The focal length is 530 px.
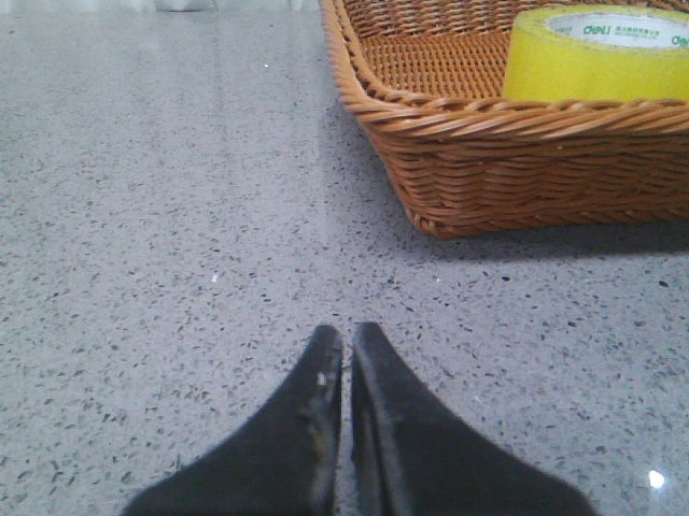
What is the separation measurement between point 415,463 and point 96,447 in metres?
0.12

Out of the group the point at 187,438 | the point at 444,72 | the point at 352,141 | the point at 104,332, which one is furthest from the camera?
the point at 444,72

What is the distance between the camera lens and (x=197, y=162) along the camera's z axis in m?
0.29

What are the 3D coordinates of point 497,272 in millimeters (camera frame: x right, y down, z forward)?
(60, 14, 210)

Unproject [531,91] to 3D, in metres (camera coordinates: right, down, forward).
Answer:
(0.091, -0.071, 0.262)

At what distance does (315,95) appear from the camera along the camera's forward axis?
374 mm

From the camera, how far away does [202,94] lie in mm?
376

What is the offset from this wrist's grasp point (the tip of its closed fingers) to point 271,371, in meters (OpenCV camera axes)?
(-0.023, 0.010, 0.054)

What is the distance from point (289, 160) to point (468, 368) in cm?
16.2

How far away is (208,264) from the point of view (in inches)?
8.47

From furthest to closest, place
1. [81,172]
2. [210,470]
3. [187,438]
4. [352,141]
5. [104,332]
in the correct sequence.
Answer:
[352,141] > [81,172] > [104,332] > [187,438] > [210,470]

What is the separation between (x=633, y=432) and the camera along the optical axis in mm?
151

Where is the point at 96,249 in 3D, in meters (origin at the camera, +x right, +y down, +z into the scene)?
(-0.105, 0.006, 0.224)

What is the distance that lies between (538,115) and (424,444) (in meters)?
0.13

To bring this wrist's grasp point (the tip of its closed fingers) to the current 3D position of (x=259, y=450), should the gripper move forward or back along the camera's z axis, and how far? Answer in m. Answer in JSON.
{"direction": "back", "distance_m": 0.054}

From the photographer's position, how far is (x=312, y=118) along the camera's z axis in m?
0.34

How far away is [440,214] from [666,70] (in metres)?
0.12

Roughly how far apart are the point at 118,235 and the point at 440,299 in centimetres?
14.1

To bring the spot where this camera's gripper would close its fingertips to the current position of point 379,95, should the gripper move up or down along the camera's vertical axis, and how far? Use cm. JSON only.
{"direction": "up", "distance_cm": 8.1}

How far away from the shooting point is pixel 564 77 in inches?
9.60

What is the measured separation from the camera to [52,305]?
0.20 metres

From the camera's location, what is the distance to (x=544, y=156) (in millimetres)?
184

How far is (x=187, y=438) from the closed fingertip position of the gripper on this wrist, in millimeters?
61

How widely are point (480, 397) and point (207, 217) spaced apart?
0.14 meters

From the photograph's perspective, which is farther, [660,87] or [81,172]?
[81,172]

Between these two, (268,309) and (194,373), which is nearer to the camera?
(194,373)

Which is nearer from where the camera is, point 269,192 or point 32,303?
point 32,303
